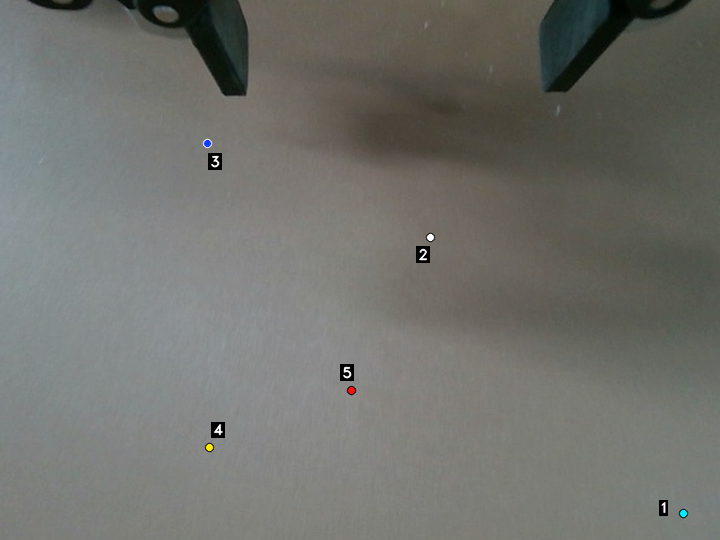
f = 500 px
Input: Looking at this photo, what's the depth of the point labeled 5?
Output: about 7.3 inches
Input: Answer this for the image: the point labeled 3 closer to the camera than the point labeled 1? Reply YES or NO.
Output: NO
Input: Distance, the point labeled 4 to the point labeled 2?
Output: about 4.6 inches
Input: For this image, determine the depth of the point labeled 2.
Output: about 7.5 inches
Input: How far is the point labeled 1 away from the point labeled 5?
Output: about 4.7 inches
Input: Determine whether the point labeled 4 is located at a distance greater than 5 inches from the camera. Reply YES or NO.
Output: YES
